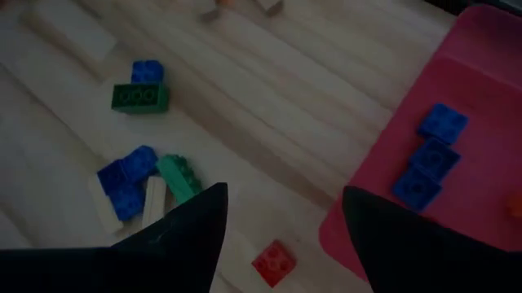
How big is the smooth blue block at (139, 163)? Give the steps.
Physical span ≈ 3.8 cm
Edge pixels: (125, 171), (155, 155)
Apparent span = √((155 − 125)² + (171 − 155)²) = 34 px
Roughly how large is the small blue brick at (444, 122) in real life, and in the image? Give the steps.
Physical span ≈ 3.3 cm
Edge pixels: (436, 138), (452, 109)
Apparent span = √((452 − 436)² + (138 − 109)²) = 33 px
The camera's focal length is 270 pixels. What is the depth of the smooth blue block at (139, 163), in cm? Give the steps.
Distance from the camera = focal length × physical span / apparent span = 270 × 3.8 / 34 = 30.2 cm
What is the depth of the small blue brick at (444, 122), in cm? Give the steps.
Distance from the camera = focal length × physical span / apparent span = 270 × 3.3 / 33 = 27.0 cm
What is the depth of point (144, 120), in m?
0.337
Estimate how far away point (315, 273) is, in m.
0.272
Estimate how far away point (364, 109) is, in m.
0.295
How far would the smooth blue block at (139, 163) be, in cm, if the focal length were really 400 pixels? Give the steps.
Distance from the camera = focal length × physical span / apparent span = 400 × 3.8 / 34 = 44.7 cm
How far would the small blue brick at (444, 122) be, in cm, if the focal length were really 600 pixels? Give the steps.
Distance from the camera = focal length × physical span / apparent span = 600 × 3.3 / 33 = 60.0 cm
